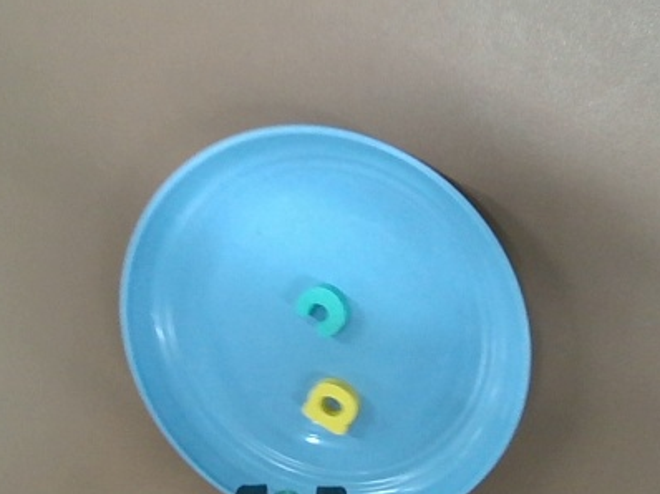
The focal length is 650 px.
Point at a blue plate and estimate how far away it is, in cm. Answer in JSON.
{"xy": [279, 213], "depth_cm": 30.2}
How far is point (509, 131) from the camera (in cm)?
26.9
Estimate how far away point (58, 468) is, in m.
0.398
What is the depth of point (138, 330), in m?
0.324
